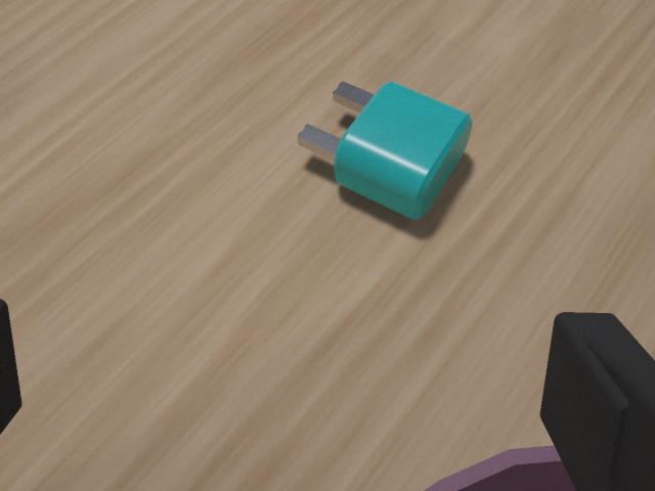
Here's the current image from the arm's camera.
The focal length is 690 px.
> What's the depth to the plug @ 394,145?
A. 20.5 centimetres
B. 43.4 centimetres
A. 20.5 centimetres
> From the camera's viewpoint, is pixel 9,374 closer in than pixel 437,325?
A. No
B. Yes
B. Yes
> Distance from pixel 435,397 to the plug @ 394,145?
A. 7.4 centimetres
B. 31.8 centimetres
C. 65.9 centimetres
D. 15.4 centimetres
A. 7.4 centimetres
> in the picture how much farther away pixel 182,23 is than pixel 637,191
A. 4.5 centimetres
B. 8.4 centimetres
A. 4.5 centimetres
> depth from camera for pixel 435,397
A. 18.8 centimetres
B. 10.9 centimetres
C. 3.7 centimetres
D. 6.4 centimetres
A. 18.8 centimetres
